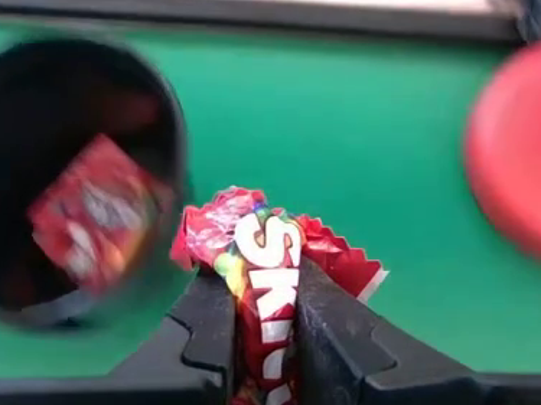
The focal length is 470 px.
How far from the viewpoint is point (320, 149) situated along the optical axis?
324mm

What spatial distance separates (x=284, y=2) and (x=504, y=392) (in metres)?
0.351

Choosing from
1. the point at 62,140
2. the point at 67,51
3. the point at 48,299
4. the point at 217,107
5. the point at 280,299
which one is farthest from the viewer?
the point at 217,107

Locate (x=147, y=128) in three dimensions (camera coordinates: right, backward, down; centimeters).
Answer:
(-7.8, -29.2, -4.7)

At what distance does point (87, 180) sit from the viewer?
29.9cm

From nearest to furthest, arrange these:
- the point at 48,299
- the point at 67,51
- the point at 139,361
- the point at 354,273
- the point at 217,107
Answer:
the point at 139,361
the point at 354,273
the point at 67,51
the point at 48,299
the point at 217,107

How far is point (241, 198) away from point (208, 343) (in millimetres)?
44

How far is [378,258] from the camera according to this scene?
30.0 centimetres

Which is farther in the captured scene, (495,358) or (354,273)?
(495,358)

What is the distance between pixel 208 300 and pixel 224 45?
12.06 inches

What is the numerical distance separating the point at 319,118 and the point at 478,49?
0.390ft

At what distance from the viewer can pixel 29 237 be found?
0.968ft

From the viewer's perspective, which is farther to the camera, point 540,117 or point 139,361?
point 540,117

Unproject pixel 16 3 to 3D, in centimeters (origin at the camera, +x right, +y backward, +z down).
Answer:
(-21.0, -36.9, -16.5)

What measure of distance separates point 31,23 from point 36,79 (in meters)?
0.168

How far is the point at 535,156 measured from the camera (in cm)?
28.6

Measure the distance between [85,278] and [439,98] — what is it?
261mm

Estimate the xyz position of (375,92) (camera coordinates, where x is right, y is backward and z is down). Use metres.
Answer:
(0.072, -0.333, -0.076)

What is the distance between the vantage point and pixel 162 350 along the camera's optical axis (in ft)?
0.209

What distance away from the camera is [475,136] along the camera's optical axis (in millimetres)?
303

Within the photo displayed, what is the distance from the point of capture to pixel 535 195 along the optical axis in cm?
28.0

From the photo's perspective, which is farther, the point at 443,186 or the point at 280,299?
the point at 443,186

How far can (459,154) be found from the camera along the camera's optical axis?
0.316m
